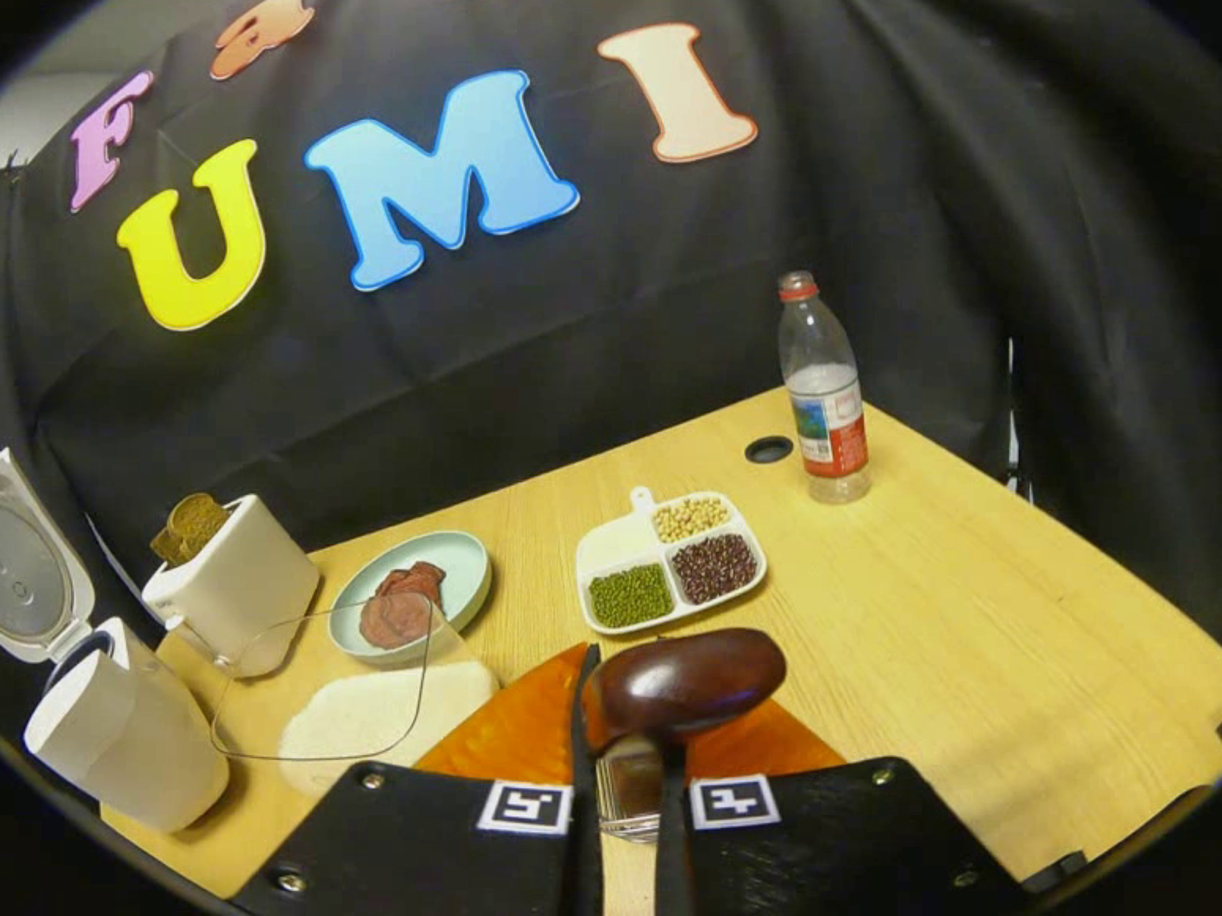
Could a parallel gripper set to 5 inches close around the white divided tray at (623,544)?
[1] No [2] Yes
[1]
